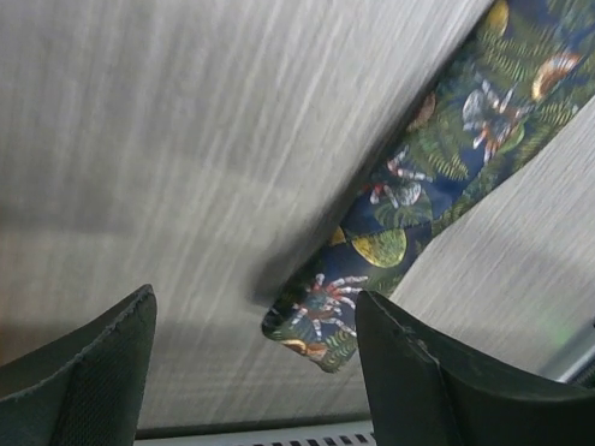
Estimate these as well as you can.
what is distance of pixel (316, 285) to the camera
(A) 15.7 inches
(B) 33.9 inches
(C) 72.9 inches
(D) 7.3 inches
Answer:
D
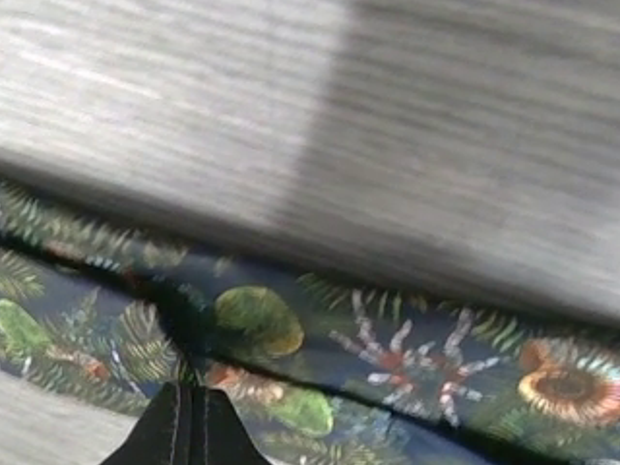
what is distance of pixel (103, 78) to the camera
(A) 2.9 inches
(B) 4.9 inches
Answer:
B
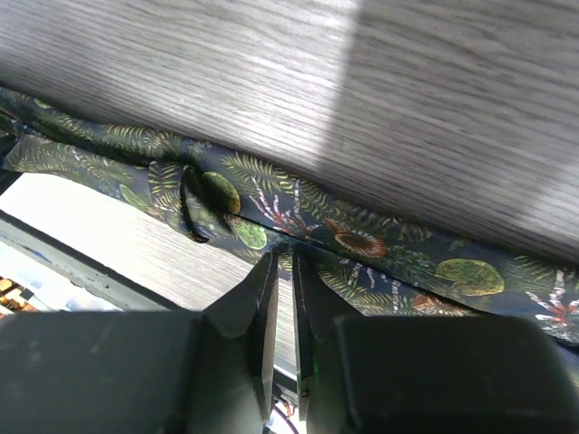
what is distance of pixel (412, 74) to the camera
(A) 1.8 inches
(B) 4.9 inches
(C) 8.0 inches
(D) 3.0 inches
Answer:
D
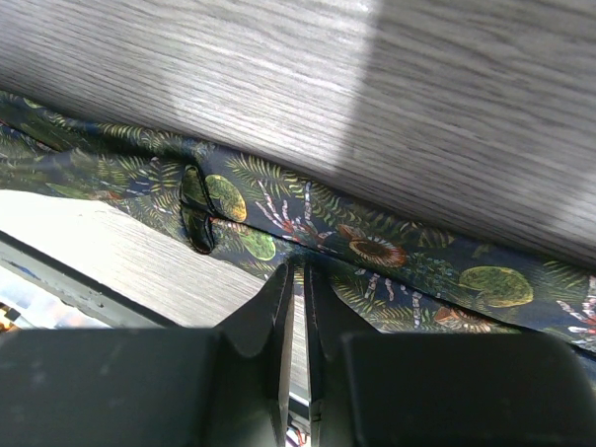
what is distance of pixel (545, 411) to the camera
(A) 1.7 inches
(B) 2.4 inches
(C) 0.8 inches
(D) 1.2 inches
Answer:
D
